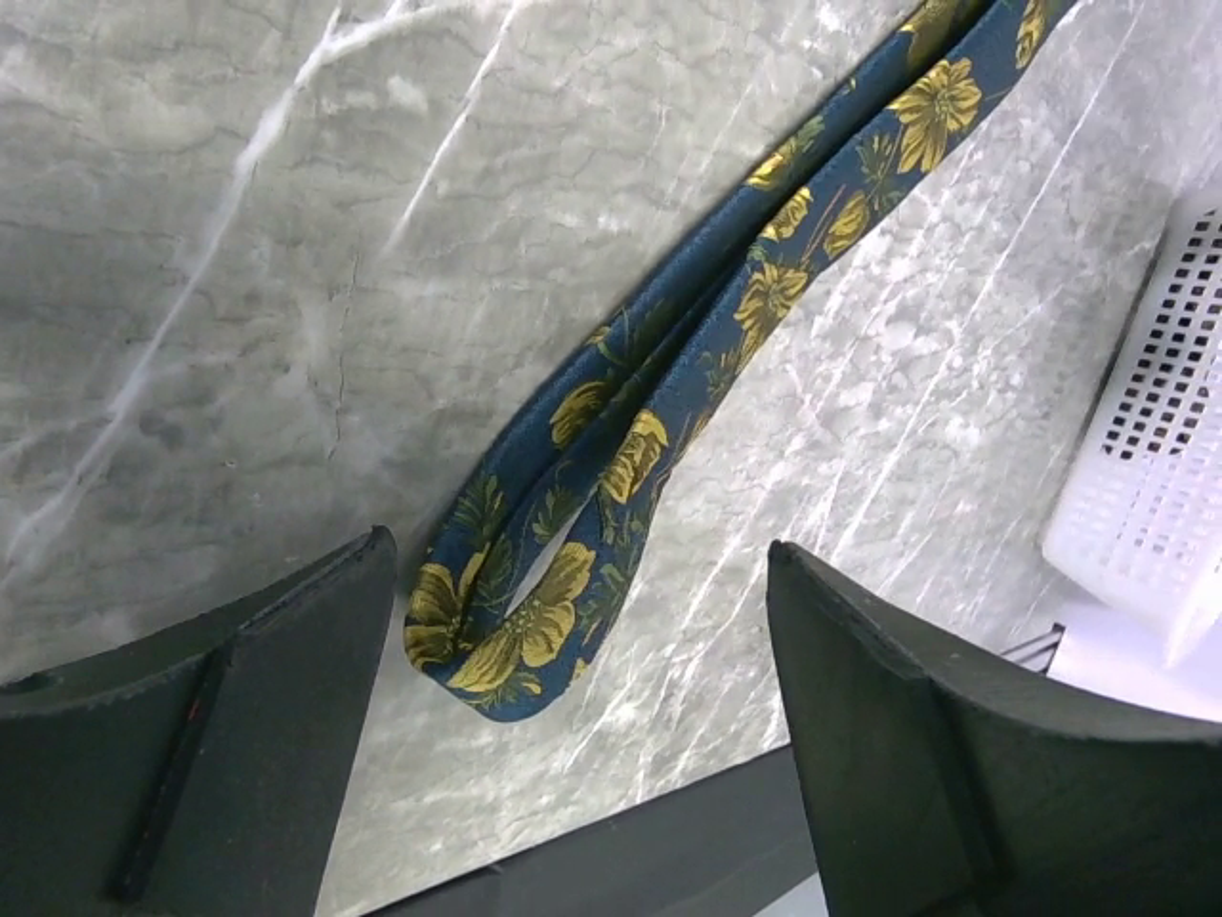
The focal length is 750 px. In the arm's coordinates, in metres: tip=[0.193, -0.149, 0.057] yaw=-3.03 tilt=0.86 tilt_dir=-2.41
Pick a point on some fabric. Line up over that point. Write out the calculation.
Fabric: at (587, 457)
Spot straight below the gripper: (445, 471)
Gap right in the image ≈ 0.037 m
Gap up in the image ≈ -0.004 m
Image right, in the arm's axes = (cos(yaw), sin(yaw)) = (cos(-3.03), sin(-3.03)) = (-0.994, -0.111)
Image up, in the arm's axes = (-sin(yaw), cos(yaw)) = (0.111, -0.994)
Move = gap right × image right + gap up × image up = 0.037 × (-0.994, -0.111) + (-0.004) × (0.111, -0.994) = (-0.037, 0.000) m
Target = tip + move = (0.193, -0.149) + (-0.037, 0.000) = (0.156, -0.149) m
Length of the move = √((-0.037)² + 0.000²) = 0.037 m
Lined up before the move (within 0.02 m)? 0.037 ≥ 0.02, so no
